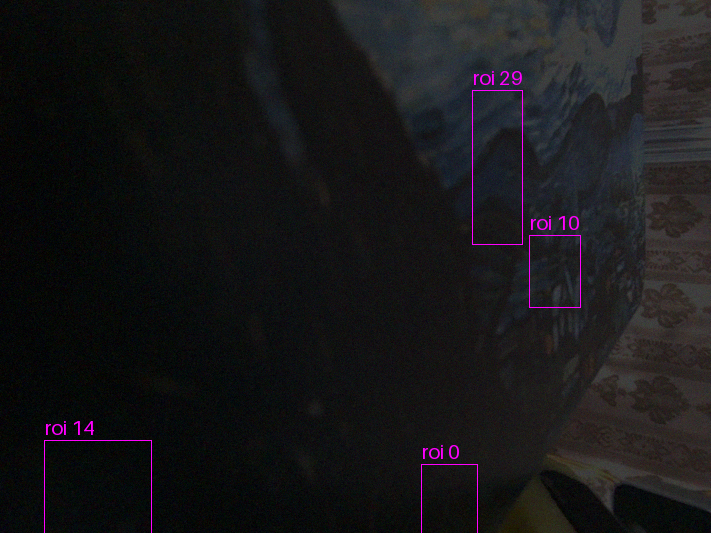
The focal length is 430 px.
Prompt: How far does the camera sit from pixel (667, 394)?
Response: 62.3 centimeters

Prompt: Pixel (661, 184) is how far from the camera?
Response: 68.9 centimeters

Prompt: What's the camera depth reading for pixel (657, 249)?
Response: 67.1 centimeters

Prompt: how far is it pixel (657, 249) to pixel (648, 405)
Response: 24.0 centimeters

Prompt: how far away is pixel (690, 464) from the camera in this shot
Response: 59.3 centimeters

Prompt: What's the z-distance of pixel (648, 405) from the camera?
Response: 63.1 centimeters

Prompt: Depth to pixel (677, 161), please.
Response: 68.2 centimeters

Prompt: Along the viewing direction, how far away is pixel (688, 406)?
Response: 60.8 centimeters

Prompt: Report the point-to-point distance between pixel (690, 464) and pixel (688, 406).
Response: 7.7 centimeters

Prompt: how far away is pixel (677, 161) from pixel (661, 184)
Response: 4.2 centimeters

